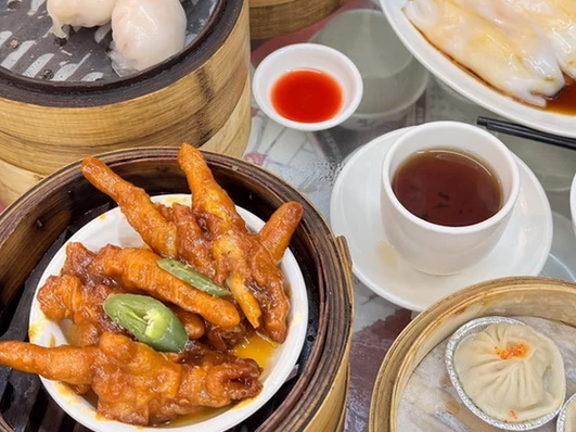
**Question:** dist the parchment liner in steamer at (27, 22) to the white saucer at (399, 272) in centimetres?
**Answer:** 24.6 cm

**Question:** Can you measure the spot at (197, 404) to the cup of dark tea at (447, 195) in centimetres?
**Answer:** 20.7 cm

**Question:** Is the white saucer at (399, 272) nearer than 29 cm to the camera or not?
**Answer:** No

**Question:** How far is the cup of dark tea at (447, 195) from where the picture was taken in centimetres?
**Answer:** 55.2 cm

